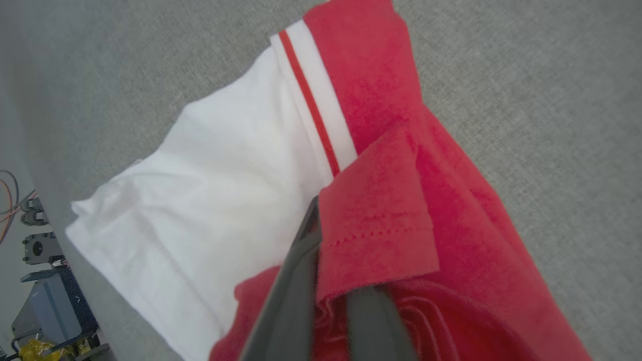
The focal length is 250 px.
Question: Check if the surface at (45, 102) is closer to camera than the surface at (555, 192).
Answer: nope

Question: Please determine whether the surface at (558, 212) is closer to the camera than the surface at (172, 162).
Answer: yep

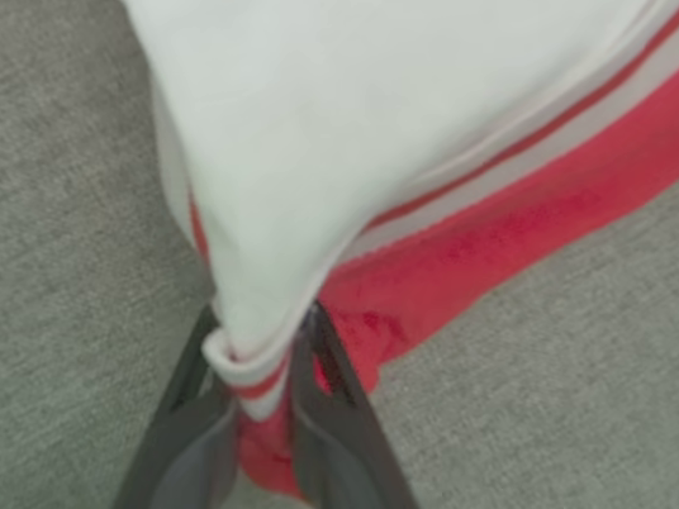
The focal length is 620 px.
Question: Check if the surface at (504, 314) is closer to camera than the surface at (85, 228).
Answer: nope

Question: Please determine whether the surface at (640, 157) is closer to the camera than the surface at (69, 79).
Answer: nope

